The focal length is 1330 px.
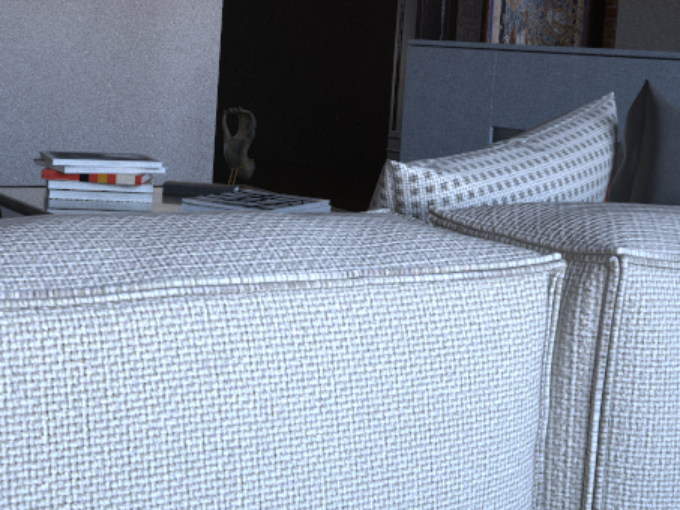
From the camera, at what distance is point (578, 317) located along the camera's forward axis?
3.82 ft

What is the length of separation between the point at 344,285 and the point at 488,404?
16 cm

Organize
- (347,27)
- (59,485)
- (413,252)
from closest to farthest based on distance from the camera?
(59,485), (413,252), (347,27)

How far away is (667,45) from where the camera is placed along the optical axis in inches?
267

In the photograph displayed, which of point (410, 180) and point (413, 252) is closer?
point (413, 252)

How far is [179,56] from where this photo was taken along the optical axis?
6592mm

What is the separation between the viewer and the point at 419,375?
1.04 m

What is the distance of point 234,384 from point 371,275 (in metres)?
0.15

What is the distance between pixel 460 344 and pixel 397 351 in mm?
61

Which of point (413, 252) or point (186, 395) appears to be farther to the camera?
point (413, 252)

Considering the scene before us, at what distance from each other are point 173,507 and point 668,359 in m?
0.48

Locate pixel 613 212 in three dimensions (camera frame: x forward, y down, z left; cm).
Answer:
(126, -4, -25)

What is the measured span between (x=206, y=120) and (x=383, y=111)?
169 centimetres

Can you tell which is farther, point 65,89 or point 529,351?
point 65,89

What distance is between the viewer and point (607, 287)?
1.15 metres

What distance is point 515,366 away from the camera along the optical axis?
43.0 inches

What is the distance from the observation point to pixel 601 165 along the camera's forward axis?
1.62 meters

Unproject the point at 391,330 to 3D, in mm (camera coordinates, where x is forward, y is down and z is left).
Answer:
(1024, 57, -38)

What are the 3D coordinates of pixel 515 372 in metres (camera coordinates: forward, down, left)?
(1.09, 0.09, -0.14)

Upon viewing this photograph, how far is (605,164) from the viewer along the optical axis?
1.64 m

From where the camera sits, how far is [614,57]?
3926 millimetres

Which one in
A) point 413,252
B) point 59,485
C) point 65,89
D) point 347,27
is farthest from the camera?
point 347,27

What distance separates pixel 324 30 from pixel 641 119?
7.14 m
